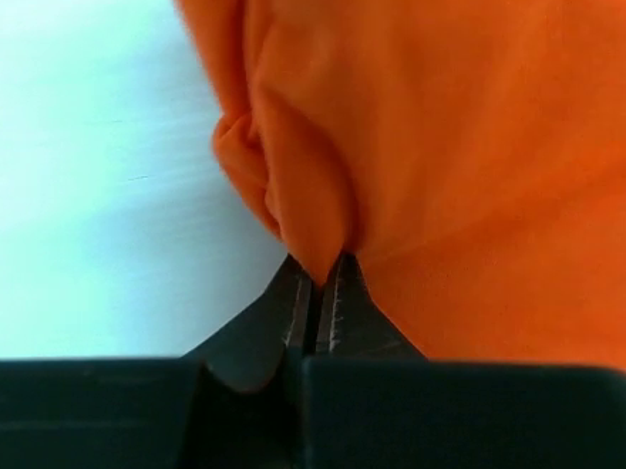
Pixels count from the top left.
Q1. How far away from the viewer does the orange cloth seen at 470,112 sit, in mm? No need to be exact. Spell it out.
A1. one hundred thirty-eight millimetres

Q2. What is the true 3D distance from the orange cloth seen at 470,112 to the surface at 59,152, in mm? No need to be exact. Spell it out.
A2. one hundred nine millimetres

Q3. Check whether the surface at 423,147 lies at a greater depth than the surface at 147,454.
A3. yes

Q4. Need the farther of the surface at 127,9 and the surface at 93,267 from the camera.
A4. the surface at 93,267

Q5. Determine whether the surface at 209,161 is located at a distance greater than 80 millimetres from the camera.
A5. yes

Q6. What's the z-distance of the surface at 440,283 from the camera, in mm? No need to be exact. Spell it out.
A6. one hundred fifty-eight millimetres

